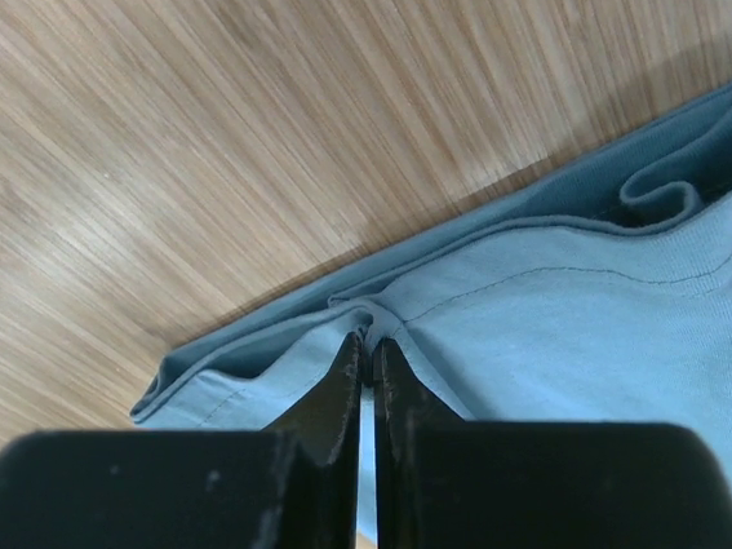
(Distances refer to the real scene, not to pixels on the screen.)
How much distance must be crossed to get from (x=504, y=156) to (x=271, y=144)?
0.058m

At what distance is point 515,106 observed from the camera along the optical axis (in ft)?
0.378

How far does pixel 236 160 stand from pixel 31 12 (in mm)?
53

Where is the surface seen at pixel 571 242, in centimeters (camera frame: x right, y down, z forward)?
(5.2, -0.8, 12.7)

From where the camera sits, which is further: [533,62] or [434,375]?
[434,375]

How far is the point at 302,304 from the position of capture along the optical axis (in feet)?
0.543

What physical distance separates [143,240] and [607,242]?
0.131 metres

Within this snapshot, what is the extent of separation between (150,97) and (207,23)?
2.5cm

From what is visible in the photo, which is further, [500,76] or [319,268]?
[319,268]

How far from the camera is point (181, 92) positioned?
0.123m

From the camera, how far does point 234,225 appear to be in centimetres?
14.8

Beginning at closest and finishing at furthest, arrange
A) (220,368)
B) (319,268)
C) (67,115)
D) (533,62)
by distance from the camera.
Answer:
1. (533,62)
2. (67,115)
3. (319,268)
4. (220,368)

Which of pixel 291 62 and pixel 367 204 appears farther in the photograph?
pixel 367 204

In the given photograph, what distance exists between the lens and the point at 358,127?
0.404 ft

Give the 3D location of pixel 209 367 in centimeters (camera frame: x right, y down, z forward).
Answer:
(-5.8, 3.5, 18.9)

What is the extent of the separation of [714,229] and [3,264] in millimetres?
208

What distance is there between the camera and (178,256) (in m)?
0.159

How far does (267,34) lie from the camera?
4.39 inches

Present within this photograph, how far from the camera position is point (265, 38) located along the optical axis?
0.112 meters

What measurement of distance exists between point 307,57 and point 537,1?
49 mm

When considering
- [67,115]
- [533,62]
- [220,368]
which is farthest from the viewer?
[220,368]

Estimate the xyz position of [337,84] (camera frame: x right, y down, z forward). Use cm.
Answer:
(-0.6, -4.3, 11.7)

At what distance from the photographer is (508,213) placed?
13.2 cm
